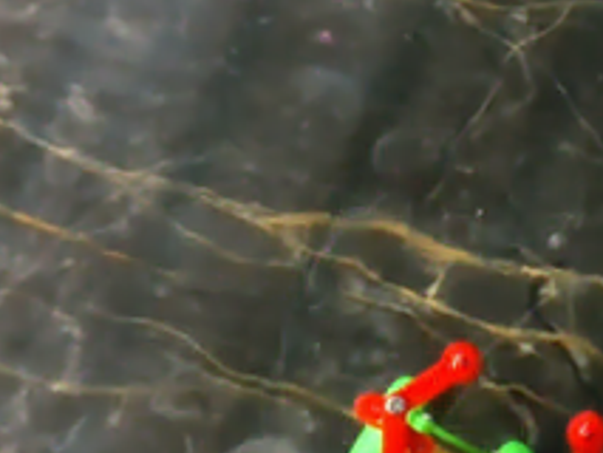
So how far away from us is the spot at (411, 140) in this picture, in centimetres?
32.5
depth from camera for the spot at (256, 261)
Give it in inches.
13.1
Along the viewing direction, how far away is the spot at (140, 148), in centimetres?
33.7
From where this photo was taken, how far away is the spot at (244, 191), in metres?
0.332
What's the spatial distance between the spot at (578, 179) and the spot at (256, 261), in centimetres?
8.5
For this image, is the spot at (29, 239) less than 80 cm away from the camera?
yes
